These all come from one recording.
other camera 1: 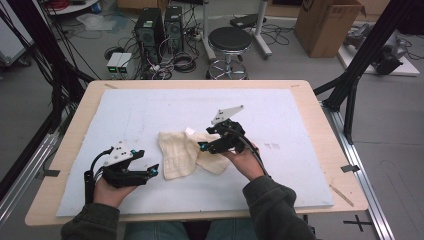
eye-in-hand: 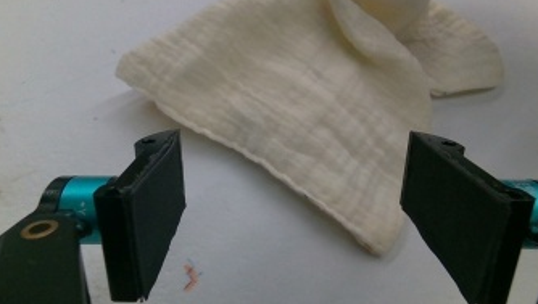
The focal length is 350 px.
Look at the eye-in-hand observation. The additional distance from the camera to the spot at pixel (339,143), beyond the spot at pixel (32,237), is 12.2 cm.
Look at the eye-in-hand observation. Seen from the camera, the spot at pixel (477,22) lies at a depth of 29.5 cm.
